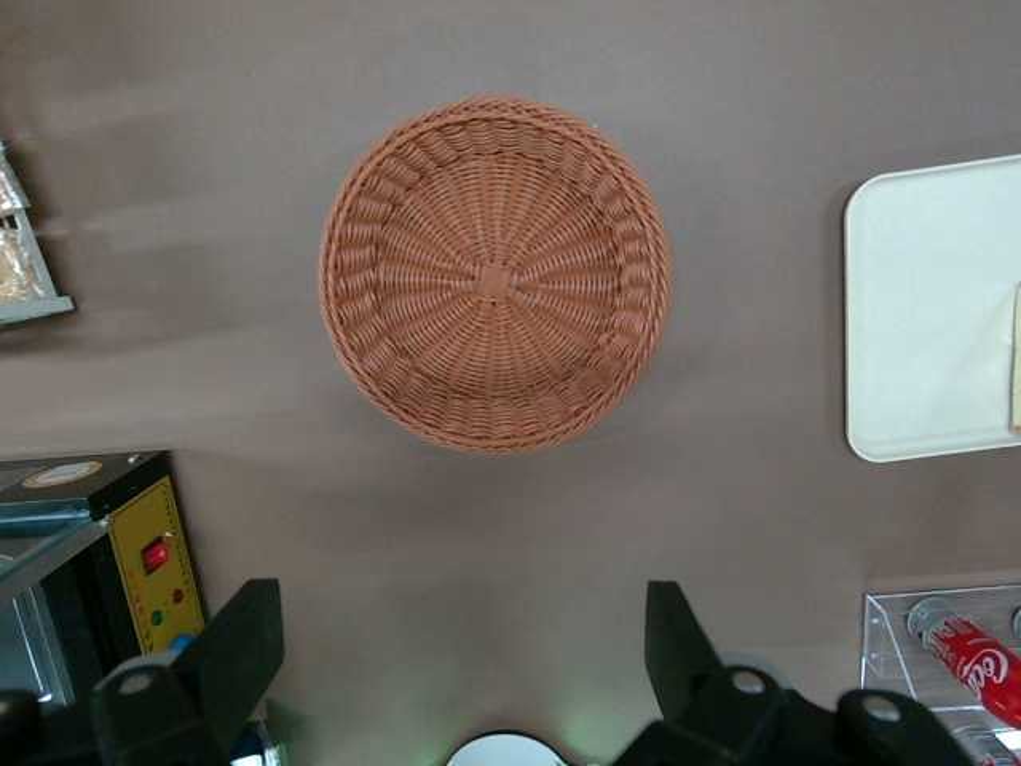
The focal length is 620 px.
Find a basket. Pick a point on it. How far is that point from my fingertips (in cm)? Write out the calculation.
Where the fingertips would meet: pixel (468, 589), depth: about 16.3 cm
Basket: pixel (495, 264), depth: about 55.7 cm
Forward = object depth - fingertip depth = 55.7 - 16.3 = 39.4 cm
Right of the fingertips: about -0.5 cm
Down from the fingertips: about -16.7 cm
Total distance = sqrt(forward^2 + right^2 + down^2) = sqrt(39.4^2 + (-0.5)^2 + (-16.7)^2) = 42.8 cm
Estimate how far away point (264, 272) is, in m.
0.576
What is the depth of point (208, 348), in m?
0.595
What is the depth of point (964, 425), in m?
0.591
